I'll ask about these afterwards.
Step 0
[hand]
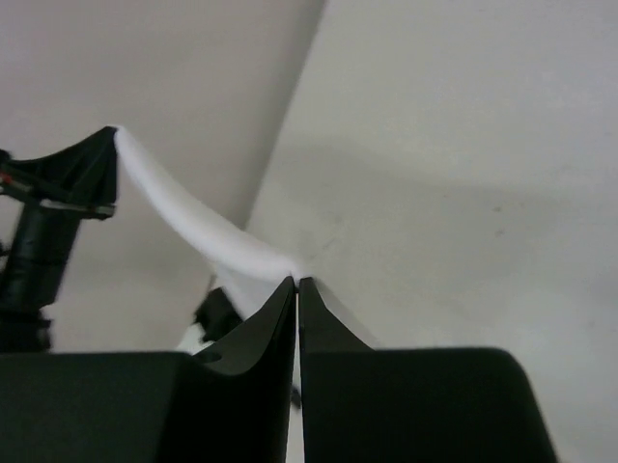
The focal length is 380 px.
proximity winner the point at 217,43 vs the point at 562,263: The point at 562,263.
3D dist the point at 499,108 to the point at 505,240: 16.4 centimeters.
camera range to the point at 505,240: 39.8 centimeters.
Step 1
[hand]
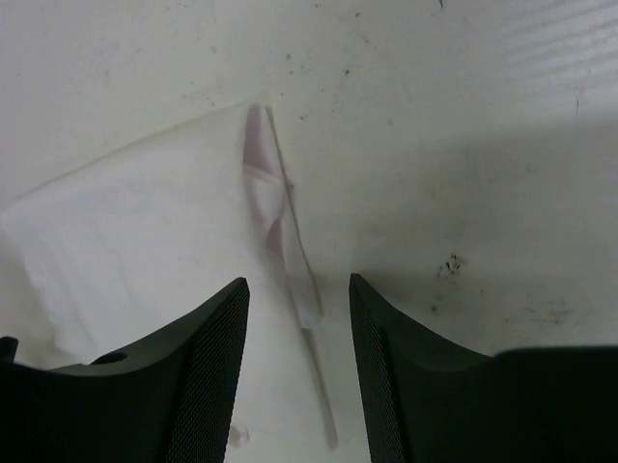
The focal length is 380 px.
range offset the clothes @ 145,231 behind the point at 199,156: 4.8 centimeters.
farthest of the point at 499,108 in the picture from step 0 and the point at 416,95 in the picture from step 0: The point at 416,95 in the picture from step 0.
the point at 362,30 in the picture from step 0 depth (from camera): 71.0 centimeters.
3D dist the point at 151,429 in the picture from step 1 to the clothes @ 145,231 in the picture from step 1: 19.4 centimeters.
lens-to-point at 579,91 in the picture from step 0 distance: 38.2 centimeters.
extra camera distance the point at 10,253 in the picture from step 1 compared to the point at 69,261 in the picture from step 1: 10.5 centimeters.
